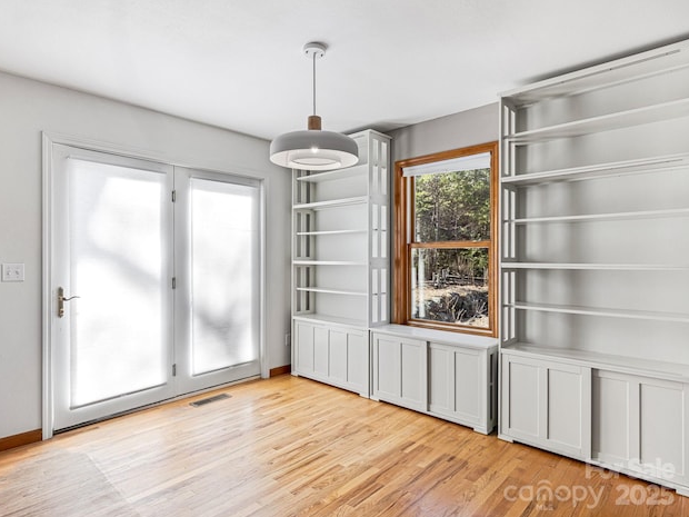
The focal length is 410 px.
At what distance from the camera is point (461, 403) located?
127 inches

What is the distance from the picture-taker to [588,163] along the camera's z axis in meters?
2.93

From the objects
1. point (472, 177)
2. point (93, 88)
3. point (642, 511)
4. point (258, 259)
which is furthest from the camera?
point (258, 259)

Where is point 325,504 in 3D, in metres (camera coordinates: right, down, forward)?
(-0.11, 1.33, 2.21)

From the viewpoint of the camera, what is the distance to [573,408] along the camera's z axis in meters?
2.65

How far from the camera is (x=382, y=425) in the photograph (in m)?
3.24

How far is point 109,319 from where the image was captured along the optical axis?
336cm

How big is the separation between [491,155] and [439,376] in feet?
6.32

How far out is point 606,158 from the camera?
285 cm

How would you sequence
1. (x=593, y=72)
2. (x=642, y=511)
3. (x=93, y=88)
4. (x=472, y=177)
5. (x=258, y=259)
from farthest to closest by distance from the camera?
1. (x=258, y=259)
2. (x=472, y=177)
3. (x=93, y=88)
4. (x=593, y=72)
5. (x=642, y=511)

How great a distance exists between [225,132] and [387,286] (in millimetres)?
2274

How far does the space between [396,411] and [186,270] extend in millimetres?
2314

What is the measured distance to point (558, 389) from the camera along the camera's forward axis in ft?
8.89

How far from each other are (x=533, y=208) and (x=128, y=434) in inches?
140

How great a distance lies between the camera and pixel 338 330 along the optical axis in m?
4.13

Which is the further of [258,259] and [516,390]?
[258,259]

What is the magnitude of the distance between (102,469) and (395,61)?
3.22 metres

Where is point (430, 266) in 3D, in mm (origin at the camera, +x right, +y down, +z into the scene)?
(843, 76, 3991)

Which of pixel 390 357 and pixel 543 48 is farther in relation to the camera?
pixel 390 357

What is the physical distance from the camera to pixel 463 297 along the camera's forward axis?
375 cm

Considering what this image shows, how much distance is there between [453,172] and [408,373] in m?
1.87

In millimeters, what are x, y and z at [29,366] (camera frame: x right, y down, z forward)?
(-2278, 779, 2948)
